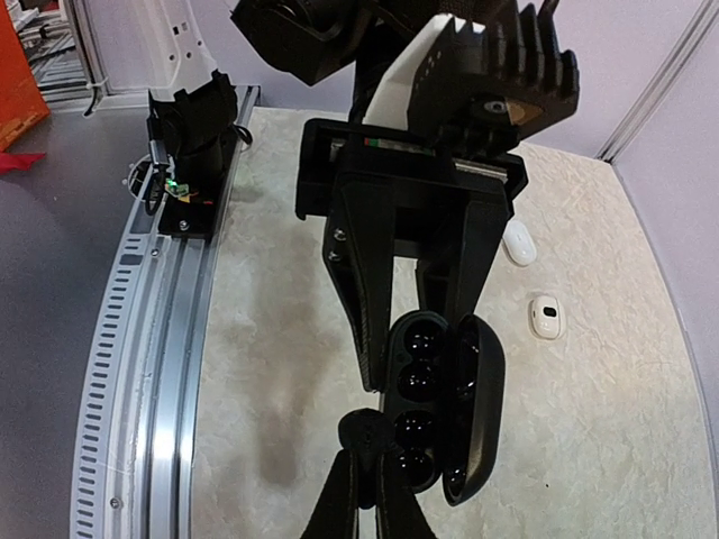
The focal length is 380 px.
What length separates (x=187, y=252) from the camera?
41.0 cm

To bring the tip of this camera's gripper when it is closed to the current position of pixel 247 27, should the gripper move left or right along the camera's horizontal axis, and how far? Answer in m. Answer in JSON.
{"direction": "left", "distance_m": 0.073}

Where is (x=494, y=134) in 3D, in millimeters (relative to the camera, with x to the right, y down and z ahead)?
(40, -40, 106)

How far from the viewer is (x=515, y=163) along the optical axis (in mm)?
158

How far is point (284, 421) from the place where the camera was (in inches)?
13.28

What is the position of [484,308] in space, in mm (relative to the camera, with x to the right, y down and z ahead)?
(146, 48, 437)

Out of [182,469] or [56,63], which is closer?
[182,469]

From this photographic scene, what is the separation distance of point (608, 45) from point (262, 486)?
80.4cm

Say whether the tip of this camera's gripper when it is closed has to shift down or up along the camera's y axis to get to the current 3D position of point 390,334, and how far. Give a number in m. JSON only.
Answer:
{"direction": "up", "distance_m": 0.030}

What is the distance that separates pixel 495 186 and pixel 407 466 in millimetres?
112

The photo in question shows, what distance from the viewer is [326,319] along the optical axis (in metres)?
0.398

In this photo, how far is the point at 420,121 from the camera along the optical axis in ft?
0.364

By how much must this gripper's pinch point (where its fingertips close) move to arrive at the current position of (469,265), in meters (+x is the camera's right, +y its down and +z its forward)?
(0.039, -0.054, 0.047)

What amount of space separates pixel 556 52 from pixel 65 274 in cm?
49.8

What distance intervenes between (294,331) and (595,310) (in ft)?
1.322

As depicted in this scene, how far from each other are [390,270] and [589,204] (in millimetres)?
596

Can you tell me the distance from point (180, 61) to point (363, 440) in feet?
1.175

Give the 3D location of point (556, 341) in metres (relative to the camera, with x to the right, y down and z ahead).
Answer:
(0.243, 0.092, 0.429)

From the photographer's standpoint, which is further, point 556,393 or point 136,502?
point 556,393

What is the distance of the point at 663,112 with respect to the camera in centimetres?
53.9

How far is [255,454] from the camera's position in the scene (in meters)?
0.316

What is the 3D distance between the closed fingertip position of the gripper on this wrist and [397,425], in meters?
0.029

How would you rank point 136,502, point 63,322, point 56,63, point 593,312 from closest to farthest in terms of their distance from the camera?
point 136,502 → point 63,322 → point 593,312 → point 56,63

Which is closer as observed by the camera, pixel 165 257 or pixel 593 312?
pixel 165 257

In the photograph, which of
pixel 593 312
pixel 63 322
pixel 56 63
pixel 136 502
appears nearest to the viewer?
pixel 136 502

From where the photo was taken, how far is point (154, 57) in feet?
0.940

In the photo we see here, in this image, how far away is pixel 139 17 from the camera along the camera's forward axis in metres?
0.256
